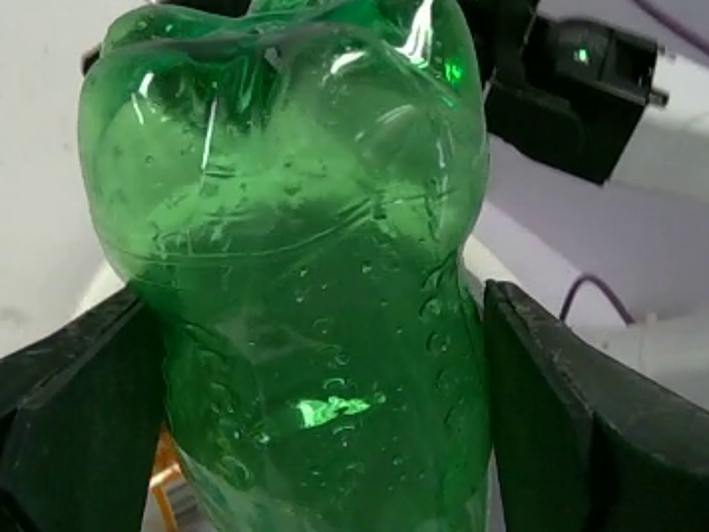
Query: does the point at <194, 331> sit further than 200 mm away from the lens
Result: No.
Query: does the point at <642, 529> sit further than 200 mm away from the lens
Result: No.
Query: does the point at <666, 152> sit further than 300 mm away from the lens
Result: Yes.
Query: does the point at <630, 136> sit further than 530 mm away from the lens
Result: No.
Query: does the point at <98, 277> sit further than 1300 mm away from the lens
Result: No.
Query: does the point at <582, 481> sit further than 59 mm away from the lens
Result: Yes.
